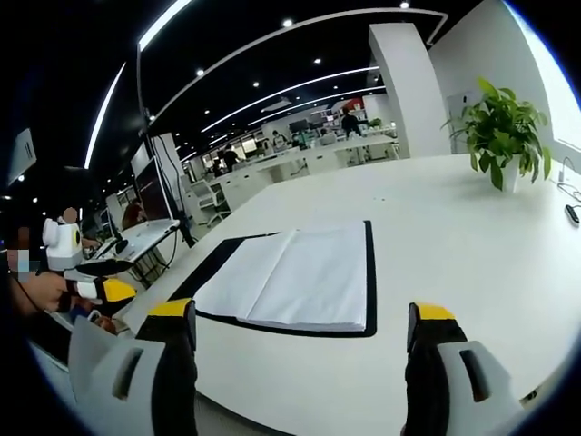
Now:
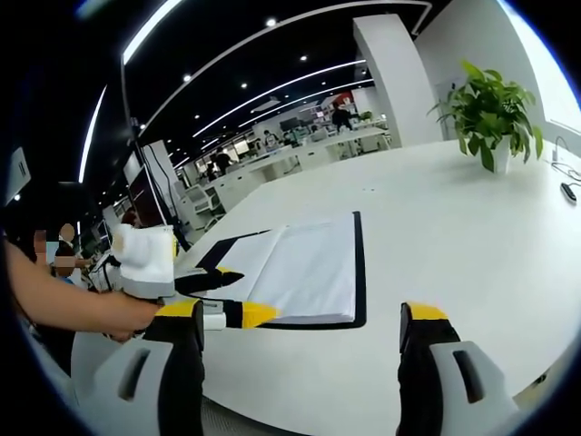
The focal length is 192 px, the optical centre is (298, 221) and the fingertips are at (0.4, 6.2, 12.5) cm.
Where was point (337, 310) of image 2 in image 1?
[349, 318]
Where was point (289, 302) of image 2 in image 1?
[300, 308]
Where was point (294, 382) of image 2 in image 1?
[302, 388]
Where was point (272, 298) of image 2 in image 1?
[283, 303]
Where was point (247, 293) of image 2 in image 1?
[255, 297]
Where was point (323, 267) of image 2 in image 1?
[335, 275]
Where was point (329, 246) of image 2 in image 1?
[341, 254]
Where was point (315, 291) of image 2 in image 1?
[327, 298]
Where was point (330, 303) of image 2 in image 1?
[343, 312]
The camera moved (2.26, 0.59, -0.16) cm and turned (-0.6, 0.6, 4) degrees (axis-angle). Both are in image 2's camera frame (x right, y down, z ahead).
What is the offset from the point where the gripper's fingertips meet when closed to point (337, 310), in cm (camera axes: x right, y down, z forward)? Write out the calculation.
In image 1: (349, 318)
Lens distortion: too large to triangulate
Estimated depth ≈ 22.9 cm
Right of the camera ≈ 5.1 cm
Down from the camera ≈ 11.5 cm
From the fingertips = (right, down, depth) - fingertips = (5.1, 11.5, 22.9) - (0.4, 6.2, 12.5) = (4.7, 5.3, 10.4) cm
Is that point where the fingertips would close? no
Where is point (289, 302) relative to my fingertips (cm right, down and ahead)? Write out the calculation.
In image 1: (300, 308)
Lens distortion: too large to triangulate
Estimated depth ≈ 27.7 cm
Right of the camera ≈ -1.4 cm
Down from the camera ≈ 12.3 cm
From the fingertips = (right, down, depth) - fingertips = (-1.4, 12.3, 27.7) - (0.4, 6.2, 12.5) = (-1.8, 6.1, 15.2) cm
Is that point where the fingertips would close? no
